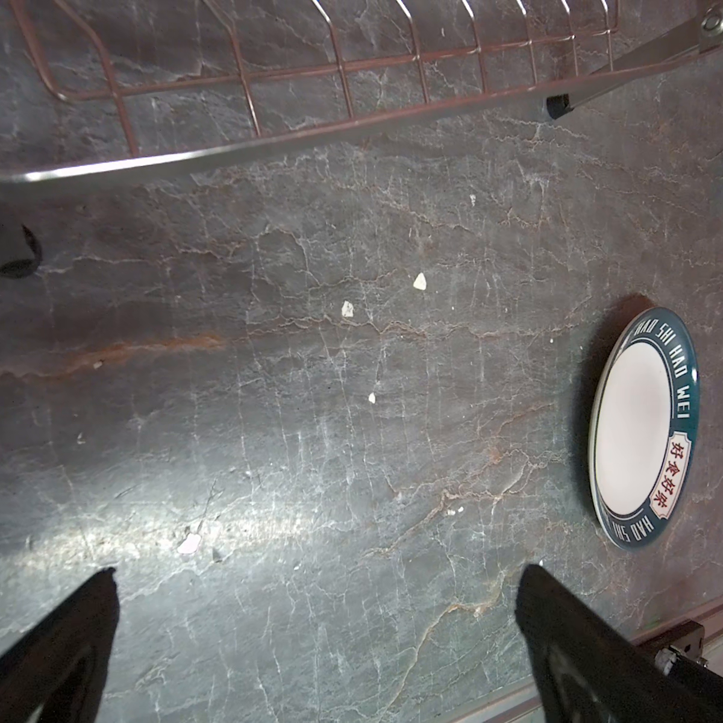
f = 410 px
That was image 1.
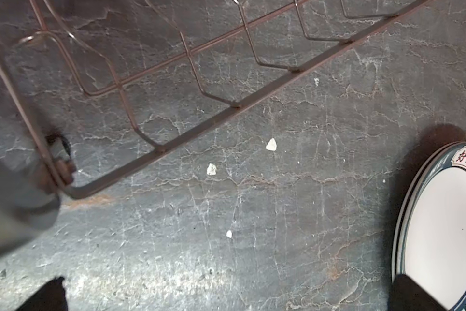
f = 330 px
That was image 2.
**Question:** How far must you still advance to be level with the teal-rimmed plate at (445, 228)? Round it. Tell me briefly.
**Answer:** Around 17 cm forward.

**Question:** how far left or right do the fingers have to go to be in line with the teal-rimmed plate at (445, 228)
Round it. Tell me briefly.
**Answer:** Close to 22 cm right.

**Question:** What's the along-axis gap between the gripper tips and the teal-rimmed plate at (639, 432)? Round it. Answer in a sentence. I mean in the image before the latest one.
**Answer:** It's 21 cm.

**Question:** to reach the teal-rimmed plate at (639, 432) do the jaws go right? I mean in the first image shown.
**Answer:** Yes.

